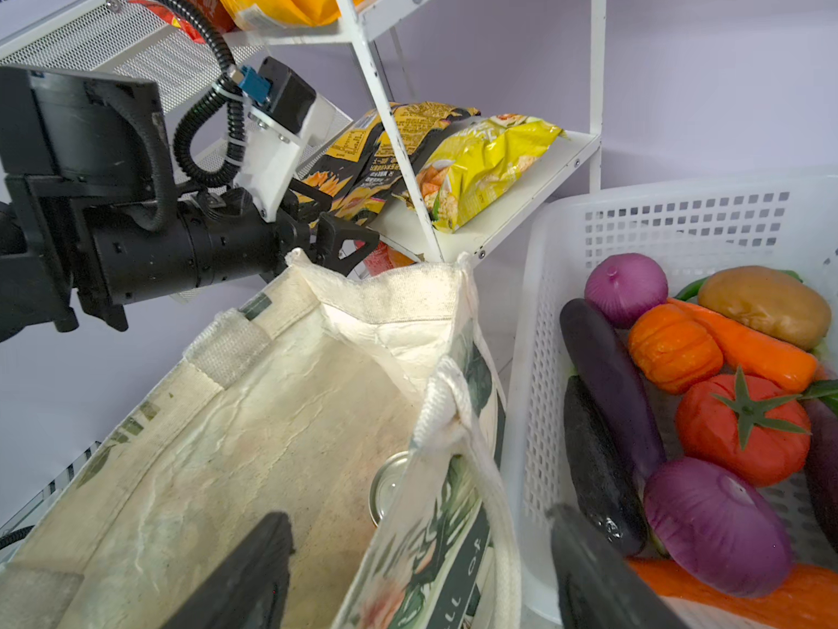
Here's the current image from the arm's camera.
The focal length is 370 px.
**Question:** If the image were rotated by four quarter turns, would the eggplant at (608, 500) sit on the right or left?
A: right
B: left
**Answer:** A: right

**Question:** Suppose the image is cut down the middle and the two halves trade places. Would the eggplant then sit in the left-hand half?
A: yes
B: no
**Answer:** A: yes

